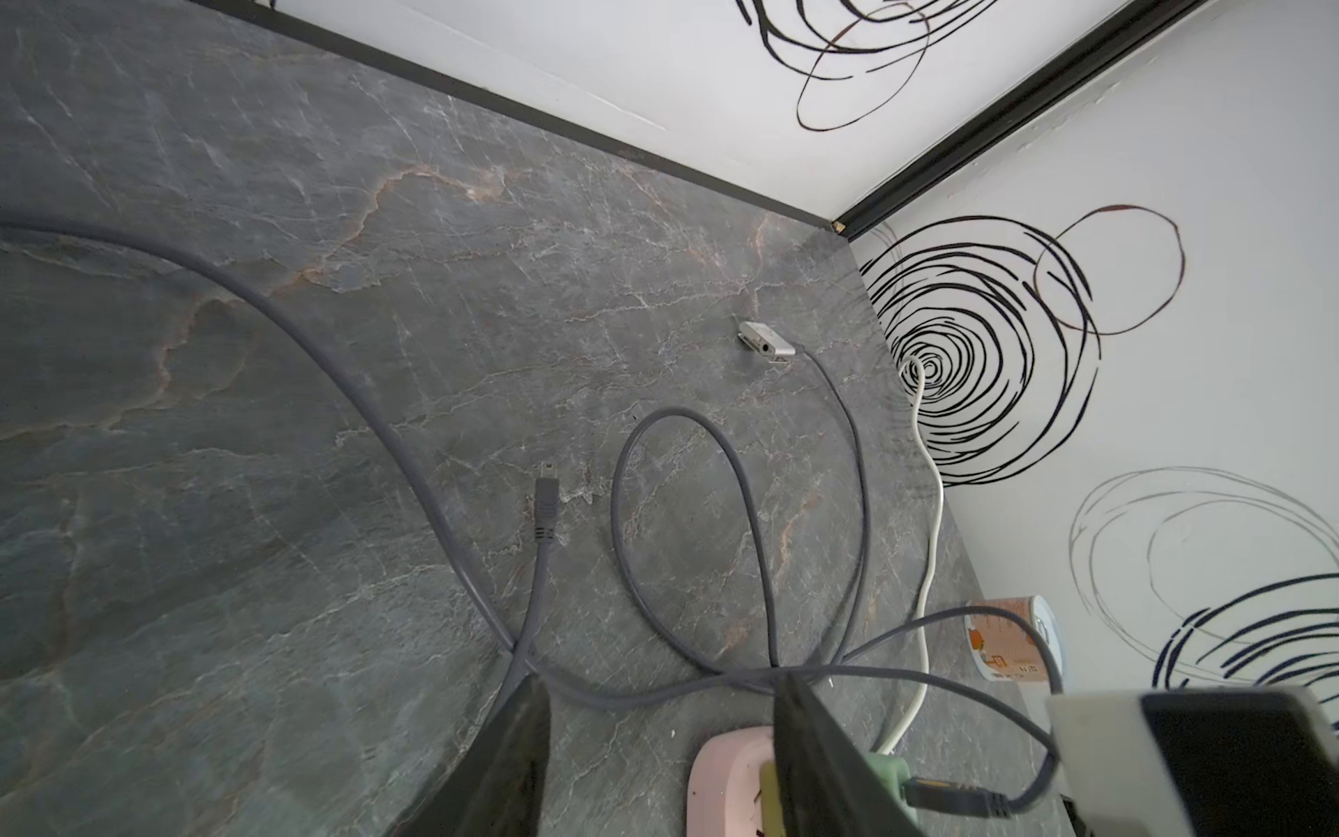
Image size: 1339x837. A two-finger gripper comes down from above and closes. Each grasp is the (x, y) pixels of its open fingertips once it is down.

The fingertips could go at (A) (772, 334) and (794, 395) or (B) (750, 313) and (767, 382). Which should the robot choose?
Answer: B

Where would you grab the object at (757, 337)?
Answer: [[745, 315], [766, 378]]

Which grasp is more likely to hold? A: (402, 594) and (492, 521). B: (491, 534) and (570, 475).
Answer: A

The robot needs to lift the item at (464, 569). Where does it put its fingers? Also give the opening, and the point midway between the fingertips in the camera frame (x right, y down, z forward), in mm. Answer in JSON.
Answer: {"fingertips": [[404, 619], [508, 537]], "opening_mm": 47, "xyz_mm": [-82, 57, 188]}

